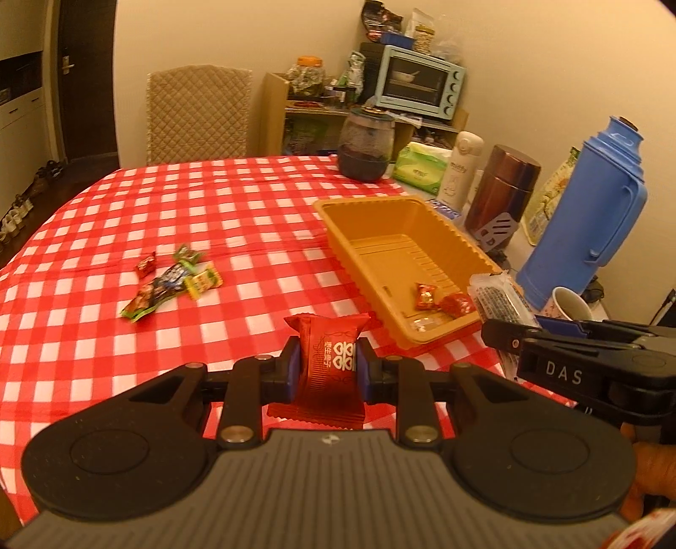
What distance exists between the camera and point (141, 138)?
3.955 feet

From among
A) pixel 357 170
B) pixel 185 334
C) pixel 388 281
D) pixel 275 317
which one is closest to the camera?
pixel 185 334

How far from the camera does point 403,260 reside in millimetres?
495

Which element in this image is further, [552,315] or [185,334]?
[552,315]

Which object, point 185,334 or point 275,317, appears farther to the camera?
point 275,317

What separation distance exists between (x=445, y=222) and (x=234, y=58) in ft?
4.051

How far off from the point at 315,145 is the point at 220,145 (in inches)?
20.61

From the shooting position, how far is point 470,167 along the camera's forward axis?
597mm

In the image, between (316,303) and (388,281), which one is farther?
(388,281)

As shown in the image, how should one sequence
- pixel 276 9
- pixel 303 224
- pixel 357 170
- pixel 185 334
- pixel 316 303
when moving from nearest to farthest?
pixel 185 334
pixel 316 303
pixel 303 224
pixel 357 170
pixel 276 9

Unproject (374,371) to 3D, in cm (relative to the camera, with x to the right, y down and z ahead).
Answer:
(1.6, 3.6, 10.4)

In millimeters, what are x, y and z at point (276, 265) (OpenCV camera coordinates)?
(-73, -1, 436)

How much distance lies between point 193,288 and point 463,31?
1630 mm

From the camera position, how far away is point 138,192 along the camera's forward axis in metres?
0.535

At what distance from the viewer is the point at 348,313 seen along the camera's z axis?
391 mm

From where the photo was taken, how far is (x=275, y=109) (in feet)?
3.753

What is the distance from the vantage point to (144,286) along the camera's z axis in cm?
33.1

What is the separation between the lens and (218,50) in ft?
3.575

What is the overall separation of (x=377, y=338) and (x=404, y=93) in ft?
4.115

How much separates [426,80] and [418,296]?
49.37 inches

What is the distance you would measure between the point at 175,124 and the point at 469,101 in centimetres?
131.4

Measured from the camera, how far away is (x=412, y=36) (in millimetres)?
1121

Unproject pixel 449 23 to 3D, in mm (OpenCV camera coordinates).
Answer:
(581, -1173, 1103)
